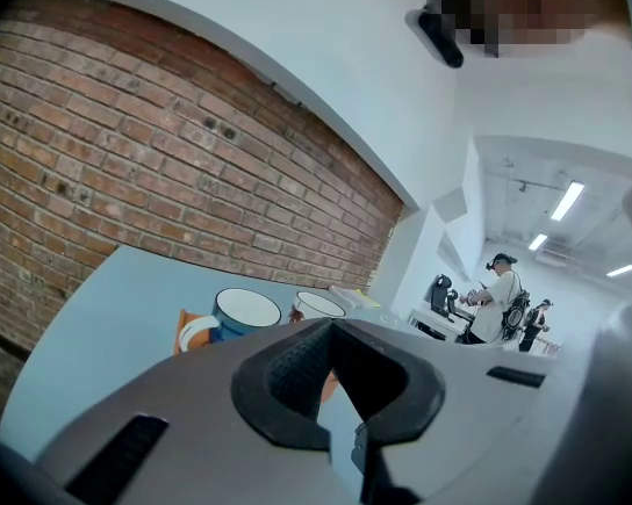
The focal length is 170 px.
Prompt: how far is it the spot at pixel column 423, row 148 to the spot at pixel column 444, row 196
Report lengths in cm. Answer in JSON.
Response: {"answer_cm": 32.7}

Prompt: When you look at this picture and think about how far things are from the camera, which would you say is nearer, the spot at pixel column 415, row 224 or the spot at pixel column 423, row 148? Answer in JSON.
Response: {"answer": "spot at pixel column 423, row 148"}

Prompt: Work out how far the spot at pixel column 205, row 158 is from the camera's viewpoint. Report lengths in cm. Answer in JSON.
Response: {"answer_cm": 44.3}

